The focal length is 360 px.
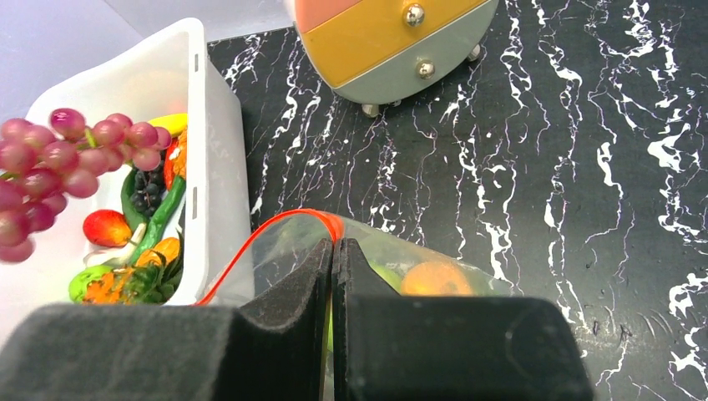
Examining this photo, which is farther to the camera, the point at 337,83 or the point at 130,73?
the point at 130,73

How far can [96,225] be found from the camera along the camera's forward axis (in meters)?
0.522

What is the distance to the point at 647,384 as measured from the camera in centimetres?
29.9

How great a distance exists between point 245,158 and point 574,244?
1.442 feet

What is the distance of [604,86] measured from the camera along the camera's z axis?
416 millimetres

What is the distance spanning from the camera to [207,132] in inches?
15.73

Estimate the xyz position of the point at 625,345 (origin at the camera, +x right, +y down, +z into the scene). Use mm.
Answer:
(238, 124, 314)

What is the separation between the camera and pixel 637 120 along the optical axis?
38.8 cm

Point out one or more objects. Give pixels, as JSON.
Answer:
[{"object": "red-orange zipper", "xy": [333, 224]}]

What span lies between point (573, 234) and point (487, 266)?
0.091 m

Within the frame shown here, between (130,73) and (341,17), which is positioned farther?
(130,73)

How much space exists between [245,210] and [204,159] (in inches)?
4.71

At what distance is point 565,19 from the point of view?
471mm

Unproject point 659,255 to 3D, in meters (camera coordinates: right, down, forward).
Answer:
(0.283, 0.047, 0.332)

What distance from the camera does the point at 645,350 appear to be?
0.308 meters

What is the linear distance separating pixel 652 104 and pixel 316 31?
0.369 metres

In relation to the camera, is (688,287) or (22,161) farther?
(688,287)

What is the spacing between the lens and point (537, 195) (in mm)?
391
